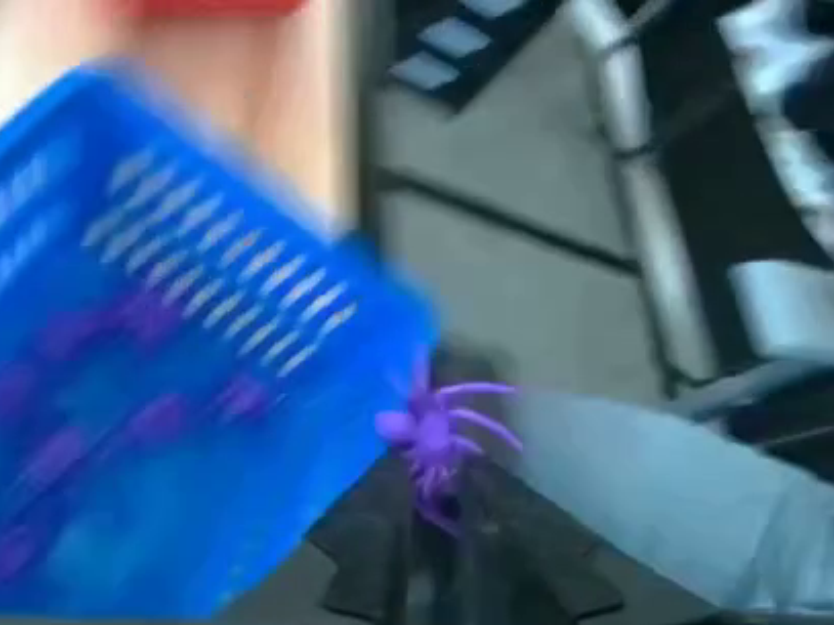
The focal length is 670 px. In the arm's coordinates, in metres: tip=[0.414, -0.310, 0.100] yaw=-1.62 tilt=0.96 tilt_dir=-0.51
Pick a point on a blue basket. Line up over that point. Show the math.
Blue basket: at (70, 429)
Spot straight below the gripper: (220, 583)
Error right in the image ≈ -0.048 m
Error up in the image ≈ 0.037 m
Image right, in the arm's axes = (cos(yaw), sin(yaw)) = (cos(-1.62), sin(-1.62)) = (-0.049, -0.999)
Image up, in the arm's axes = (-sin(yaw), cos(yaw)) = (0.999, -0.049)
Move = error right × image right + error up × image up = -0.048 × (-0.049, -0.999) + 0.037 × (0.999, -0.049) = (0.039, 0.046) m
New position = tip + move = (0.414, -0.310) + (0.039, 0.046) = (0.453, -0.264) m
Distance to move = √(0.039² + 0.046²) = 0.060 m
Lined up before the move (within 0.02 m)? 0.060 ≥ 0.02, so no
